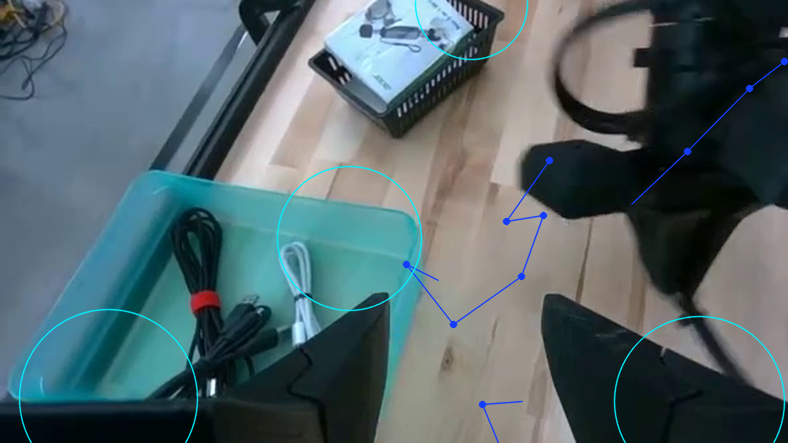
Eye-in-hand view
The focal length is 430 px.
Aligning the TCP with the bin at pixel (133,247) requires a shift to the left.
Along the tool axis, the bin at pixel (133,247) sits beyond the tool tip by 23 cm.
